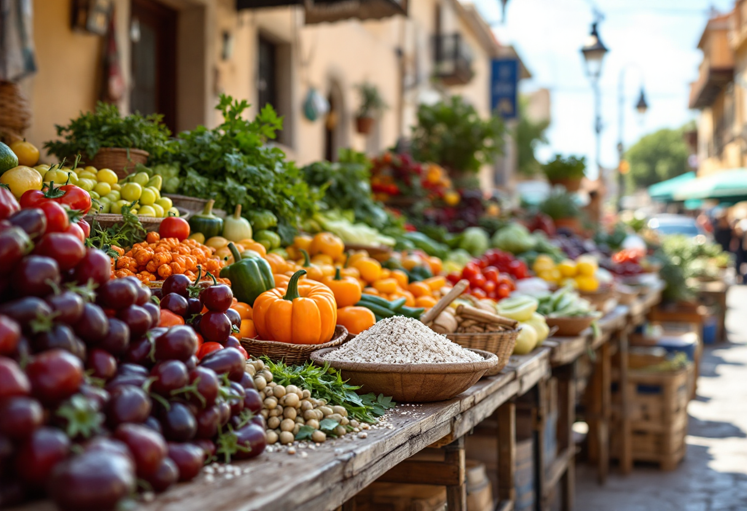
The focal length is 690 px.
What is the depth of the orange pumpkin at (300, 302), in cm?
255.7
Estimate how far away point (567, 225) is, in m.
9.273
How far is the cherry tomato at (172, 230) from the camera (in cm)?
283.8
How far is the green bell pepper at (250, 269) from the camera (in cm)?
277.1
